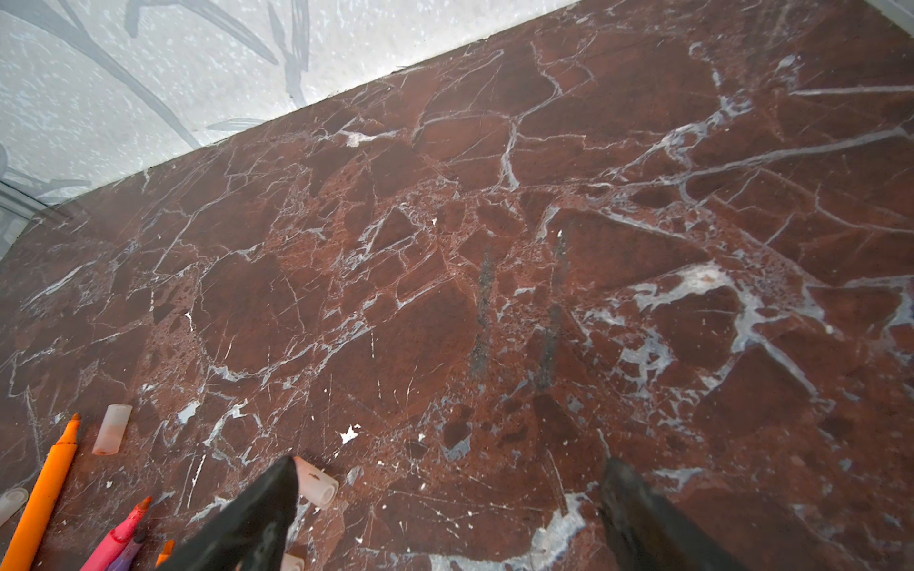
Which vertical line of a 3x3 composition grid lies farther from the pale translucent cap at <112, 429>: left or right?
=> Right.
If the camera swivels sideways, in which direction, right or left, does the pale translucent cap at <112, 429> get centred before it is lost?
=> Left.
